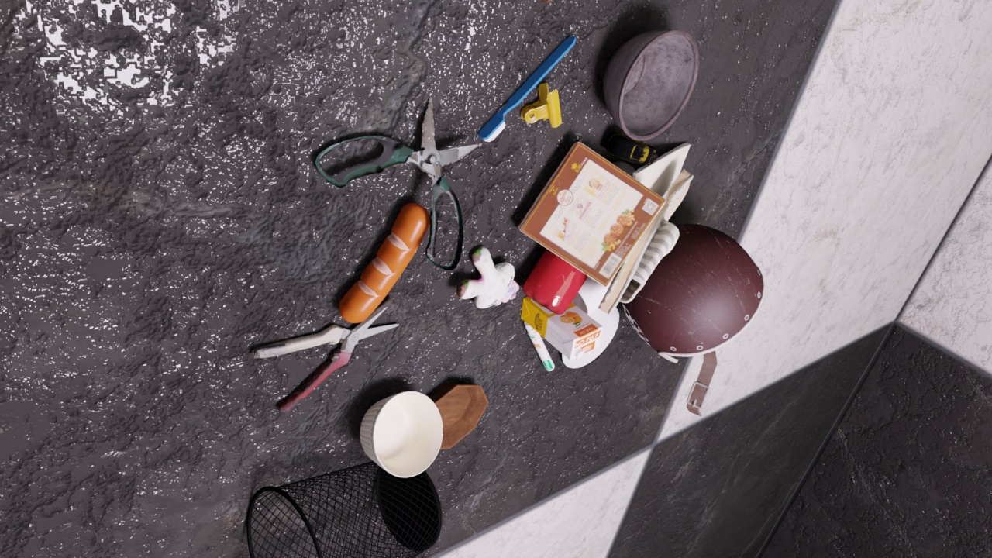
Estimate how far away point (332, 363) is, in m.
0.867
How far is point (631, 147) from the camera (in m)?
0.981
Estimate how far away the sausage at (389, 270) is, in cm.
84.6
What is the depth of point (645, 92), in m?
0.902
